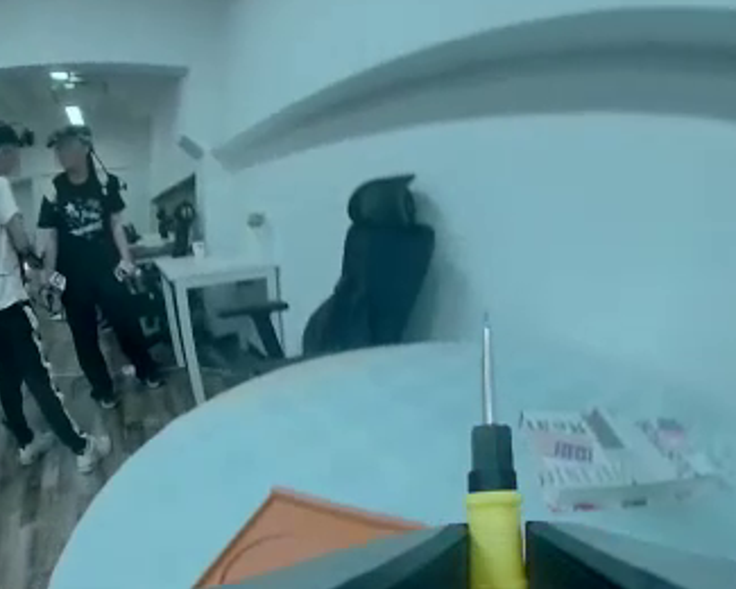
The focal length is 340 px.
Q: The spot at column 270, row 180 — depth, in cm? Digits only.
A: 205.9
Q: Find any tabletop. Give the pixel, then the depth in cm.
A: column 272, row 433, 48.6 centimeters
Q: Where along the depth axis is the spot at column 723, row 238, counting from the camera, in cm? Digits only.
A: 44.0
